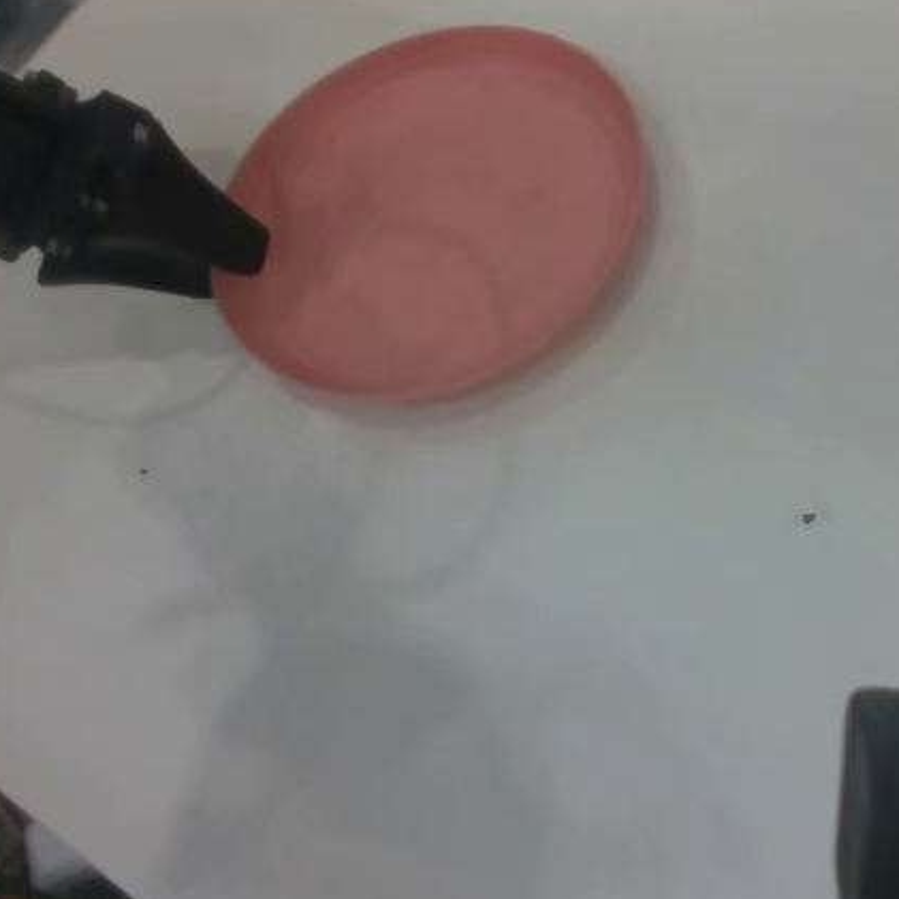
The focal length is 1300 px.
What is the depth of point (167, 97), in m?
0.707
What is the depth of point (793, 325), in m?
0.526
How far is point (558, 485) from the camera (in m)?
0.521
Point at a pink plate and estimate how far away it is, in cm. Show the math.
Pixel: (447, 195)
Endpoints: (226, 319), (633, 115)
Size in the image = sqrt((633 - 226)^2 + (319 - 115)^2) = 455 px
True size ≈ 20.8 cm
Distance = focal length * true size / size in the image = 1300 * 20.8 / 455 = 59.4 cm
